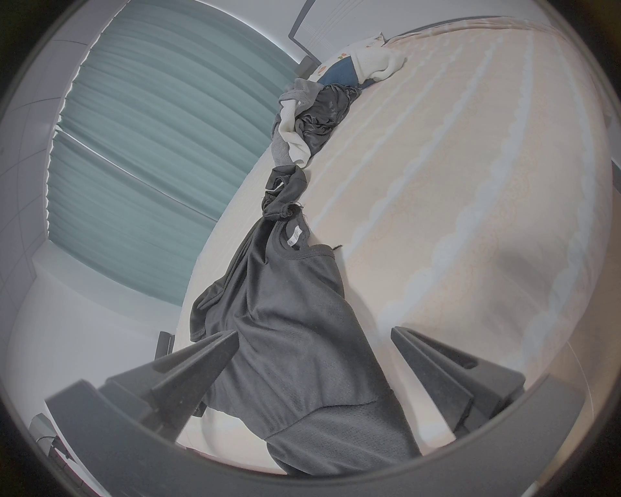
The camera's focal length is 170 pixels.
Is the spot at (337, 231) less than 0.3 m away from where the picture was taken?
yep
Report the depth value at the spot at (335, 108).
approximately 32.3 cm
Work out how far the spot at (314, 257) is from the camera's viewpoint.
approximately 16.6 cm
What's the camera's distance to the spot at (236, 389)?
approximately 18.2 cm
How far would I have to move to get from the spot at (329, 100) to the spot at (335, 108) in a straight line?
approximately 3.1 cm
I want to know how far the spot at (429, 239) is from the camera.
approximately 10.6 cm
